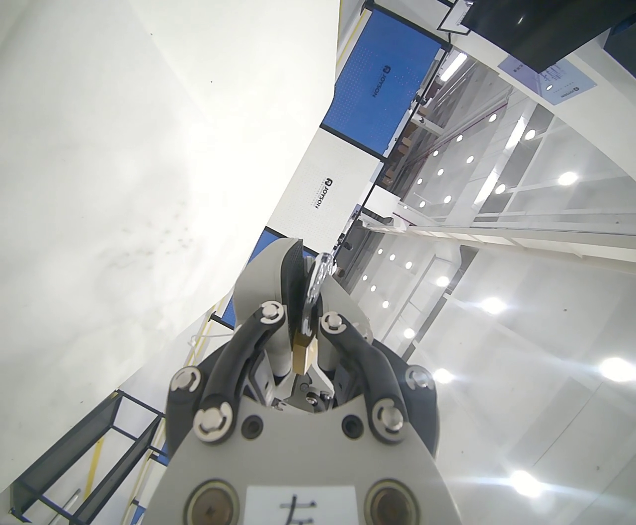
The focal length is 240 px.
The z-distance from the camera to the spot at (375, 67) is 2.61 meters.
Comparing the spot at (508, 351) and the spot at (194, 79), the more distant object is the spot at (508, 351).
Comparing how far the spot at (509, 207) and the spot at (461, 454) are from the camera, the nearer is the spot at (461, 454).
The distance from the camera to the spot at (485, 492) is 5.53 meters.
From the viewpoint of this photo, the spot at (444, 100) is 11.11 meters away.
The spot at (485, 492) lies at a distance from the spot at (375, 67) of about 9.50 meters.
